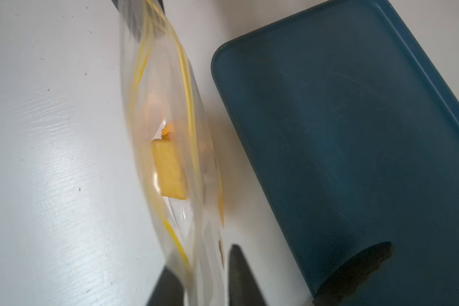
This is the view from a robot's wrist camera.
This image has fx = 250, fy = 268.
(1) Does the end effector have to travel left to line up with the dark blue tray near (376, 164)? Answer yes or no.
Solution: No
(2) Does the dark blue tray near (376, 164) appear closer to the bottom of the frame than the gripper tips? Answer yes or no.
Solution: No
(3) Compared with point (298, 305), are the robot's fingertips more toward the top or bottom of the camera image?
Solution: Top
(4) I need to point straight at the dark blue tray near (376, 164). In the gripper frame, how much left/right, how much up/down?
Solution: 19.9 centimeters to the right, 8.0 centimeters down
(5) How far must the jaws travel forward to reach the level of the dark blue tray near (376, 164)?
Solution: 17.3 centimeters
